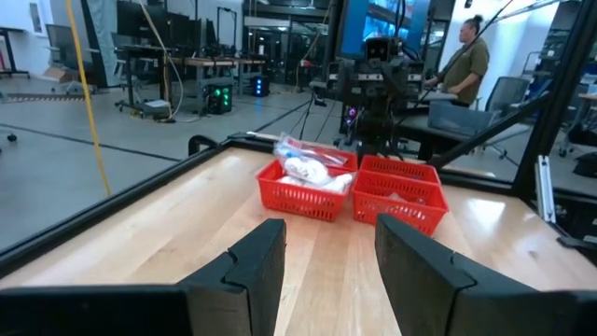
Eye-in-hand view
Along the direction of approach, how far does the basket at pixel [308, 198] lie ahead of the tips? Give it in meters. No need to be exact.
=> 0.35 m.
